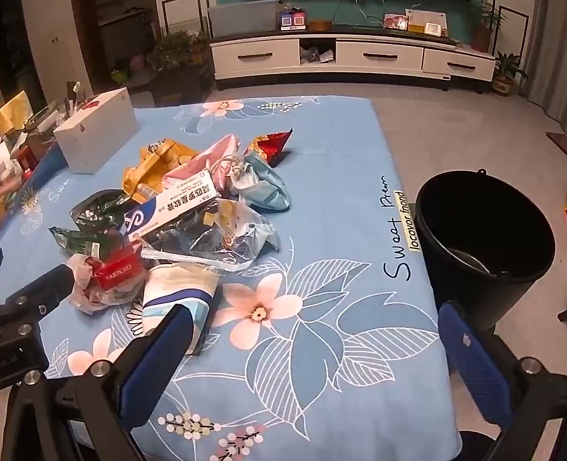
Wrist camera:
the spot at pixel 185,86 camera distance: 167.0 centimetres
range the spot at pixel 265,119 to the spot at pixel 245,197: 27.7 centimetres
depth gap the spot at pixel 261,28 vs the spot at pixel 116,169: 110.5 centimetres
